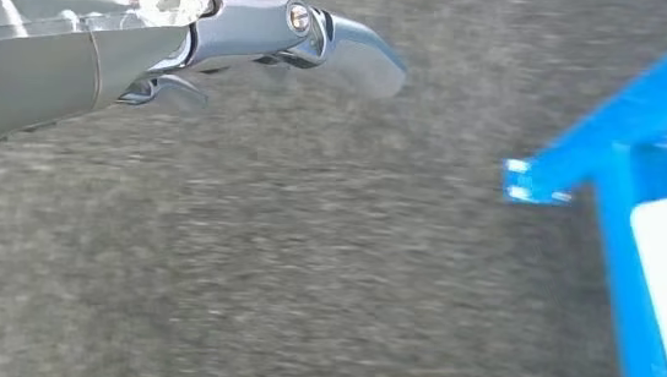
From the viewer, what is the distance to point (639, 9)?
0.78 metres

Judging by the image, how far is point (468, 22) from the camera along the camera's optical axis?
0.76m

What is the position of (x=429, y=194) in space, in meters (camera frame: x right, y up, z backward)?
(0.119, -0.008, -0.694)

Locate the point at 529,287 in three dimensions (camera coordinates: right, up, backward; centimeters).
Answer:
(23.5, -12.1, -67.5)

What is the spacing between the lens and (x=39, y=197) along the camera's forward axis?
2.142ft

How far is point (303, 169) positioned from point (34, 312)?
1.266 ft

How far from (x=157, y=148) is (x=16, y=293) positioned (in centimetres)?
25.7

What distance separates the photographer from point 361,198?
2.248 ft

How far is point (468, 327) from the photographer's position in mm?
657

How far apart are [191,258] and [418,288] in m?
0.28

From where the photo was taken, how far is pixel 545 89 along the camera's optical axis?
0.74 meters

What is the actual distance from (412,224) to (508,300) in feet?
0.48

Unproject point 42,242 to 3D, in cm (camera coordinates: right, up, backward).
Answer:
(-37.5, -7.0, -64.0)

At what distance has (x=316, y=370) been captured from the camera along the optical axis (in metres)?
0.63

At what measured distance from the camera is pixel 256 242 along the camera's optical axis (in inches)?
26.05

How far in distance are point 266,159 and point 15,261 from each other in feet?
1.15

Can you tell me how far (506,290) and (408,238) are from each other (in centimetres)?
13.3

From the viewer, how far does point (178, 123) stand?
2.273 feet
